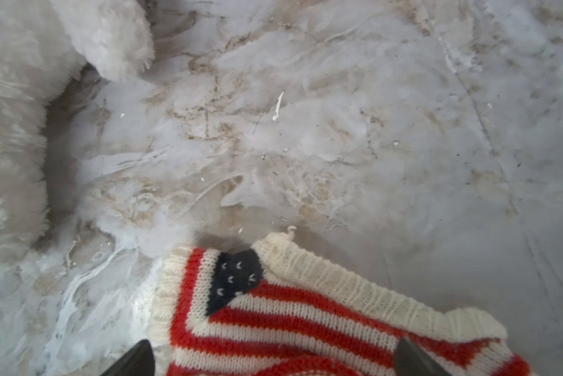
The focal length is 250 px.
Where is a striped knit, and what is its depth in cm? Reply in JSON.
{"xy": [284, 347], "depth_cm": 13.3}
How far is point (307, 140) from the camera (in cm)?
15.1
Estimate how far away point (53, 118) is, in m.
0.182
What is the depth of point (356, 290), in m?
0.134
